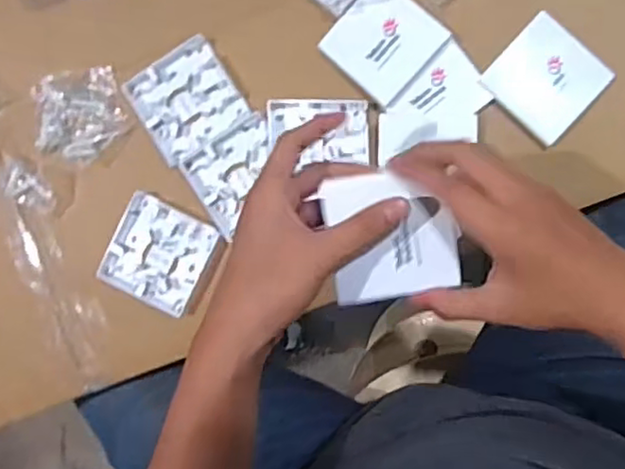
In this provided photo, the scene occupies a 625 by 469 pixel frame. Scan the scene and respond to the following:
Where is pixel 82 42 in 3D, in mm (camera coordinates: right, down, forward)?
(-211, -181, 630)

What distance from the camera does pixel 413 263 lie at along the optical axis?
1.405 ft

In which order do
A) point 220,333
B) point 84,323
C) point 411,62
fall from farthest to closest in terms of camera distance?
point 84,323 > point 411,62 > point 220,333

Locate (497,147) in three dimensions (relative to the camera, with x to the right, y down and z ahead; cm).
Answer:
(16.5, -7.7, 54.8)

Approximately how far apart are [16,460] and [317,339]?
69.5 cm

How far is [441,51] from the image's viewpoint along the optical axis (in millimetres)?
548

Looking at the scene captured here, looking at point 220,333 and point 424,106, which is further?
point 424,106

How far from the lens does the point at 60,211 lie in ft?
2.050

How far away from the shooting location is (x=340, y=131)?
0.565m

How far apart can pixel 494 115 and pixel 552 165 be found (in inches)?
2.87

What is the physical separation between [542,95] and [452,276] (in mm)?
211

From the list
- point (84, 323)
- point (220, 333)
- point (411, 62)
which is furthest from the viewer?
point (84, 323)

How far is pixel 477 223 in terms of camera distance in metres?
0.383

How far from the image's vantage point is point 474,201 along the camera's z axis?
1.257 feet

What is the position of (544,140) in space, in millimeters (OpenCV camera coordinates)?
(202, -82, 535)

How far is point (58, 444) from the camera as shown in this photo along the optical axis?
1.418m

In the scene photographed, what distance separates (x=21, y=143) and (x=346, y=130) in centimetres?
30.9

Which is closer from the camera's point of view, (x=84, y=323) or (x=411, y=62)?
(x=411, y=62)

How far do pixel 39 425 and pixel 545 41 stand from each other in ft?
4.179

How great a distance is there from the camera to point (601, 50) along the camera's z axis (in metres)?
0.548

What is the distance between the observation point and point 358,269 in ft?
1.409

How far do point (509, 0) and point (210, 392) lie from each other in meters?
0.420
